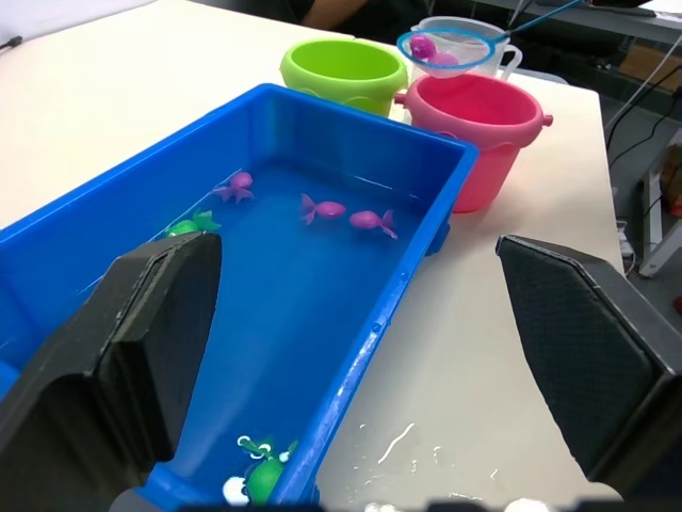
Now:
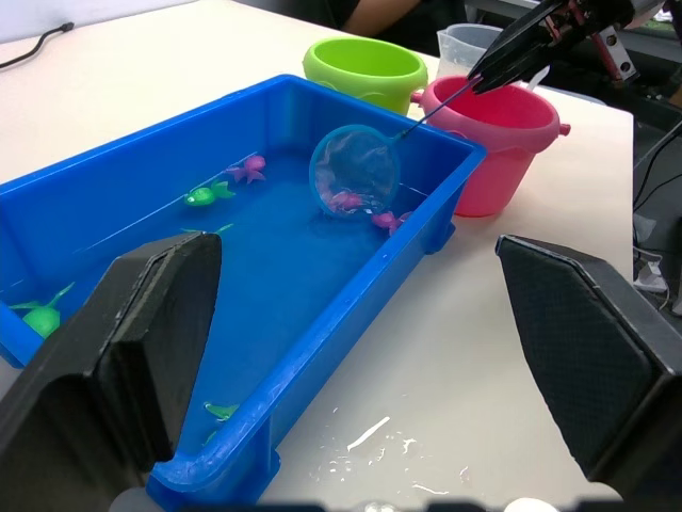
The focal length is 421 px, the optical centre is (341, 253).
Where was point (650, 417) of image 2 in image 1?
on the gripper
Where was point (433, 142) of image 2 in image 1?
[424, 145]
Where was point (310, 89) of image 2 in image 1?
[292, 97]
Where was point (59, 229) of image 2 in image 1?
[52, 274]
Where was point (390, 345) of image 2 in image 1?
[405, 354]
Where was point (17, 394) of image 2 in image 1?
on the gripper
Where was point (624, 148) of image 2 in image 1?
[596, 129]
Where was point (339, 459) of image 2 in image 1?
[374, 478]
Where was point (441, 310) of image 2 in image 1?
[449, 313]
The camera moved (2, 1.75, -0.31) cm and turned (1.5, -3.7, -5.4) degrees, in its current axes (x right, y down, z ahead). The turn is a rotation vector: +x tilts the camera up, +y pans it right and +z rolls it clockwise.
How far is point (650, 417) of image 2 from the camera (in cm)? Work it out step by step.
Match in image 1: it moves with the camera, so can't triangulate
Estimated depth: about 5.9 cm
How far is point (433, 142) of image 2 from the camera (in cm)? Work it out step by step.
Match in image 1: (424, 145)
Lens distortion: small
With the camera's turn undone = (424, 145) rotated by (-1.5, 3.7, 5.4) degrees = (461, 165)
Parallax in x = 461 - 433 = 28 px
Pixels from centre = 461 - 341 = 120 px
Depth = (focal length * move right - pixels from centre * move ahead) / parallax = (421 * 2 - 120 * (-0.31)) / 28 = (842 - (-37.2)) / 28 = 879.2 / 28 = 31.4 cm
